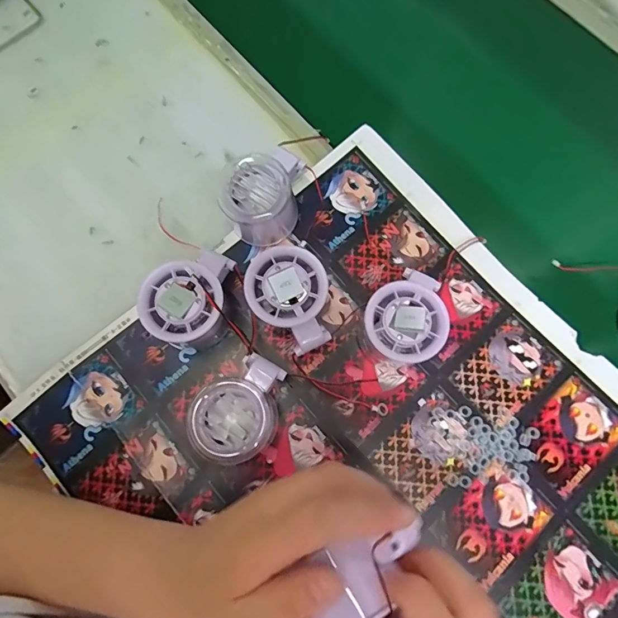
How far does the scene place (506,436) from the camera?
0.319m

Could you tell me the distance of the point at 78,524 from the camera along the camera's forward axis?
26.3cm

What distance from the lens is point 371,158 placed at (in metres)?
0.376

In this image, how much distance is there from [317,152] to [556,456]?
333 mm

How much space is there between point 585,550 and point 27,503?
398 millimetres

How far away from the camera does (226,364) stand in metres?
0.335

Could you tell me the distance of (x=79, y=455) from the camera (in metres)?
0.314

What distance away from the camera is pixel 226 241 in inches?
14.04

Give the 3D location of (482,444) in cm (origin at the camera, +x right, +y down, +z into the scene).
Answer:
(13.6, 10.6, 31.8)

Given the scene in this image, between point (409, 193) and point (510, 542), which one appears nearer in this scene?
point (510, 542)

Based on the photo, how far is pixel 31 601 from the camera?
0.235 m

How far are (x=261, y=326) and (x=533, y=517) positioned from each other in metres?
0.255

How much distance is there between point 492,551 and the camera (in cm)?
30.0

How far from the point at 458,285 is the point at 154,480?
292 millimetres

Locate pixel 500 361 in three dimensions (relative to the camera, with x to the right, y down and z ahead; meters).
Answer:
(0.159, 0.044, 0.338)

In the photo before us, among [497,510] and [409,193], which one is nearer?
[497,510]

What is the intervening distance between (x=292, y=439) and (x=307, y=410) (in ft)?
0.082

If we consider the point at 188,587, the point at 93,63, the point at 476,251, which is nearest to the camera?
the point at 188,587

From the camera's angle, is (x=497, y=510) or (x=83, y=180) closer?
(x=497, y=510)

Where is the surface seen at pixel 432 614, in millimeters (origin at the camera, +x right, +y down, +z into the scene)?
(54, 133, 177)

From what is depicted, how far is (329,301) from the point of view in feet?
1.142

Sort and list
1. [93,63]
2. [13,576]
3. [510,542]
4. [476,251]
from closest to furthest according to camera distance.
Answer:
[13,576] < [510,542] < [476,251] < [93,63]

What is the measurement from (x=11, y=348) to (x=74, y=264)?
0.084 meters
